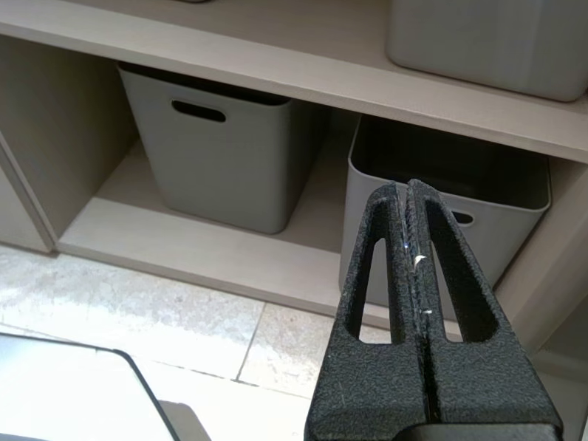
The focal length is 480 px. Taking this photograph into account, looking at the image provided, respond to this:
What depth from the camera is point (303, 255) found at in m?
0.887

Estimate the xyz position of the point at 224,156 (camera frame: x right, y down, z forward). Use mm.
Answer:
(-109, -102, 784)

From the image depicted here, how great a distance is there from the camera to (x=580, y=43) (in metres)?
0.452

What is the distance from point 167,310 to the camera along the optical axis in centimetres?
85.0

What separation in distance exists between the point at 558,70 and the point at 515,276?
0.311 m

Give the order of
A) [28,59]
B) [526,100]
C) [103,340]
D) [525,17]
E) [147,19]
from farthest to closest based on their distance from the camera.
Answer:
[103,340] > [28,59] > [147,19] > [526,100] > [525,17]

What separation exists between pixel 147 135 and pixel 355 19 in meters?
0.382

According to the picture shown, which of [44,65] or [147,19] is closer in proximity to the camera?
[147,19]

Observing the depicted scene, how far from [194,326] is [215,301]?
5.5cm

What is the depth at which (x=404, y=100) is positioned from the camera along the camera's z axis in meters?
0.517

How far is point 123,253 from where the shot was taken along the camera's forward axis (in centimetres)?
88.6

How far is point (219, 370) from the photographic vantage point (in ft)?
2.567

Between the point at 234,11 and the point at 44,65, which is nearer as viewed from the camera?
the point at 234,11

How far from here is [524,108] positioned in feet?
1.688

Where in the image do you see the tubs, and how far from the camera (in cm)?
(221,152), 77.5 cm

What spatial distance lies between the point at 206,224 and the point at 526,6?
662 millimetres

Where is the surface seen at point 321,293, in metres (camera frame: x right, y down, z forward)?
(0.050, 0.129, 0.839)

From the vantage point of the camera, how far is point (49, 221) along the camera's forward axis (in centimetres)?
85.3
